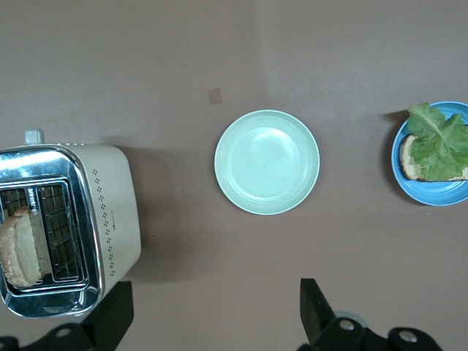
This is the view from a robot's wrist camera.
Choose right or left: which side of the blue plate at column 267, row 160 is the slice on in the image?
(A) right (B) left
(B)
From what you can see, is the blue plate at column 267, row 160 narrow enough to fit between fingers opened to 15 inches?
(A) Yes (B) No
(A)
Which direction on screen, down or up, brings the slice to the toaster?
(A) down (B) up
(B)
